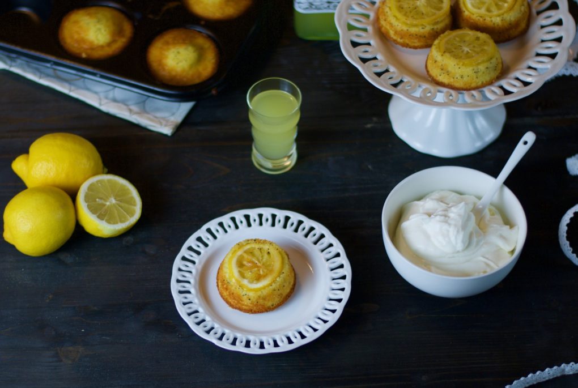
[request] I need to know which is nearer the camera, the golden brown cake crust @ (258, 295) or pixel (346, 70).
[reply] The golden brown cake crust @ (258, 295)
[request] I need to know which is nearer the camera, pixel (221, 46) or the white plate @ (288, 317).
[reply] The white plate @ (288, 317)
[request] Let me know whether the drinking glass @ (273, 123) is farther from the camera than 200 centimetres.
[reply] Nope
[request] does the white bowl exceed 70 centimetres in distance from the camera
[reply] Yep
[request] What distance separates the whole lemon @ (58, 161) from the camera? No need to be exact. Spell it out.
[reply] Ninety-four centimetres
[request] Would you say pixel (265, 269) sits under 200 centimetres away from the camera?
[reply] Yep
[request] How far off is the white bowl @ (459, 186) from the white plate @ (288, 317)? No need to be exact. Spell it out.
[reply] Twenty-one centimetres
[request] What's the depth to the white spoon? No need to be exact. Spell it out.
[reply] Eighty-eight centimetres
